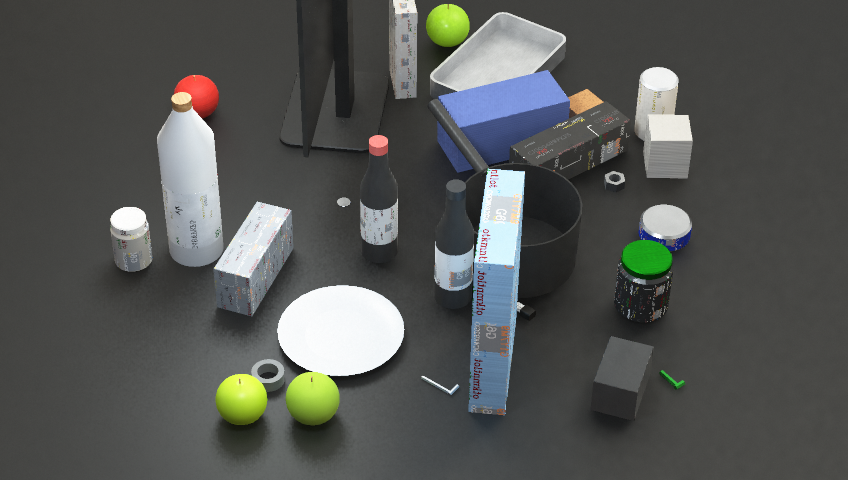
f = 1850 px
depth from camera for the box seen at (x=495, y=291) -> 2.58 m
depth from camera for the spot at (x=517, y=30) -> 3.44 m
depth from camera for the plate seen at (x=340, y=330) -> 2.87 m
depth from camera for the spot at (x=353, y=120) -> 3.25 m
